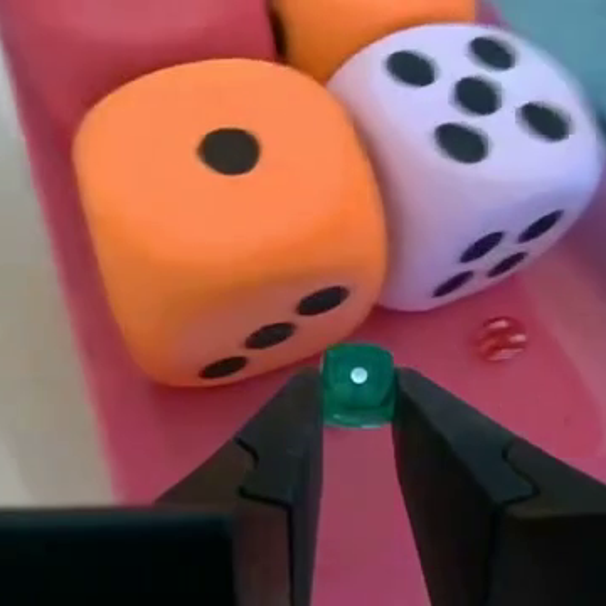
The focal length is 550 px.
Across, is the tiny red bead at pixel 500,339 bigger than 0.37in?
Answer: yes
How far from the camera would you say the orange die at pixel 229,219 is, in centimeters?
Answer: Its depth is about 14cm.
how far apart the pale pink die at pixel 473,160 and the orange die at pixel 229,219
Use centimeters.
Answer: Around 8cm, point to point.
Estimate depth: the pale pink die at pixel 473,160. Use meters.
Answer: 0.16m or so.
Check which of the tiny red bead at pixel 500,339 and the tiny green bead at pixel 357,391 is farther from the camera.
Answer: The tiny red bead.
